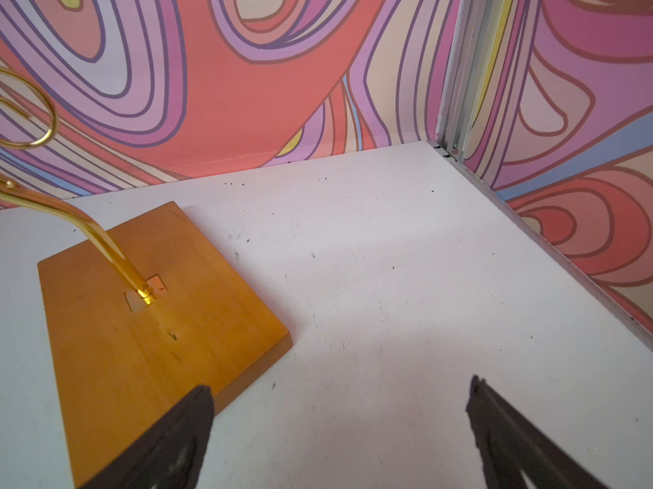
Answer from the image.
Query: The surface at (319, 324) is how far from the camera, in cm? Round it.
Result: I'd estimate 21 cm.
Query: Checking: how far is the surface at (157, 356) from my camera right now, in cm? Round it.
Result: Around 18 cm.
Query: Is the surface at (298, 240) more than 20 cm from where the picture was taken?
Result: yes
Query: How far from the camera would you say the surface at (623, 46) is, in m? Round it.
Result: It's 0.21 m away.
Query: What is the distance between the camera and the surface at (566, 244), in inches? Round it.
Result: The depth is 11 in.
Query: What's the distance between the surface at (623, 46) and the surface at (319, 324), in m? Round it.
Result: It's about 0.31 m.
